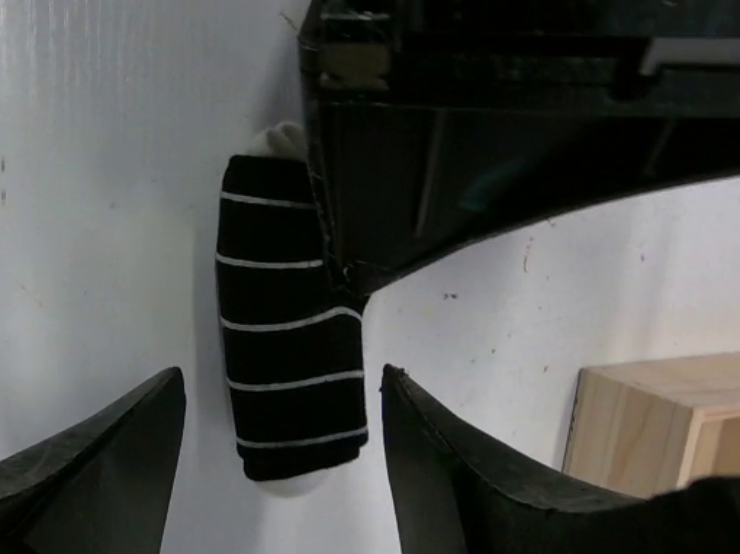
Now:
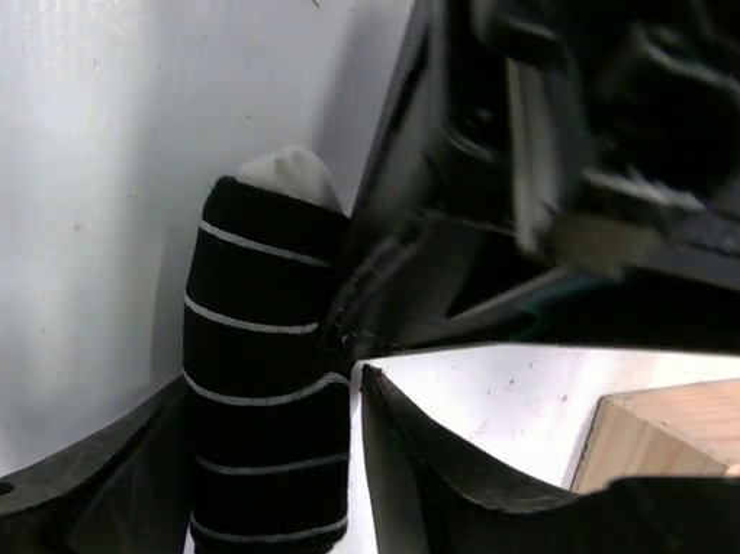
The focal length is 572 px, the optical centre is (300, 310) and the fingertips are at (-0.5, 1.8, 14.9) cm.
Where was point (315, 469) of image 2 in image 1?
[333, 383]
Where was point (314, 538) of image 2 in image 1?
[338, 442]
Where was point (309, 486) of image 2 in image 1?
[329, 398]
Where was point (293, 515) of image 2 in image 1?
[318, 423]
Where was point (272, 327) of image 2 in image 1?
[283, 264]
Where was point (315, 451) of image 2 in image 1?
[332, 368]
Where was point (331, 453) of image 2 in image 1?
[347, 369]
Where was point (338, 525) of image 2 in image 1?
[359, 432]
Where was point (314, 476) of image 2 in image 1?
[333, 388]
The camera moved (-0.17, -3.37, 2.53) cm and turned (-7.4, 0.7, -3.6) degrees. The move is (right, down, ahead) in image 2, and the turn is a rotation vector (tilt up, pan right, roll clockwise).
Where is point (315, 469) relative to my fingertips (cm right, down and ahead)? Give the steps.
Same point in image 1: (333, 383)
Lens distortion: small
Corrected for the turn = (333, 383) rotated by (7.4, -0.7, 3.6) degrees = (323, 310)
Shift in y = 310 - 469 = -159 px
Pixels from centre = 310 - 310 = 0 px
Depth = (focal length * move down - pixels from centre * move ahead) / shift = (572 * (-3.37) - 0 * 2.53) / (-159) = (-1927.64 - 0) / (-159) = -1927.64 / (-159) = 12.1 cm
Right of the camera = (x - centre x) * depth / focal length = (315 - 300) * 12.1 / 572 = 0.3 cm
Down from the camera = (y - centre y) * depth / focal length = (469 - 310) * 12.1 / 572 = 3.4 cm
Offset = (right, down, depth) - fingertips = (0.3, 3.4, 12.1) - (-0.5, 1.8, 14.9) = (0.8, 1.6, -2.8) cm
Is that point where the fingertips would close? maybe
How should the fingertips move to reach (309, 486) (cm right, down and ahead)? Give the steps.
Same point in image 1: (329, 398)
Lens distortion: small
Corrected for the turn = (329, 398) rotated by (7.4, -0.7, 3.6) degrees = (318, 325)
Shift in y = 325 - 486 = -161 px
Pixels from centre = 325 - 310 = 15 px
Depth = (focal length * move down - pixels from centre * move ahead) / shift = (572 * (-3.37) - 15 * 2.53) / (-161) = (-1927.64 - 37.95) / (-161) = -1965.59 / (-161) = 12.2 cm
Right of the camera = (x - centre x) * depth / focal length = (309 - 300) * 12.2 / 572 = 0.2 cm
Down from the camera = (y - centre y) * depth / focal length = (486 - 310) * 12.2 / 572 = 3.8 cm
Offset = (right, down, depth) - fingertips = (0.2, 3.8, 12.2) - (-0.5, 1.8, 14.9) = (0.7, 2.0, -2.7) cm
Is that point where the fingertips would close? maybe
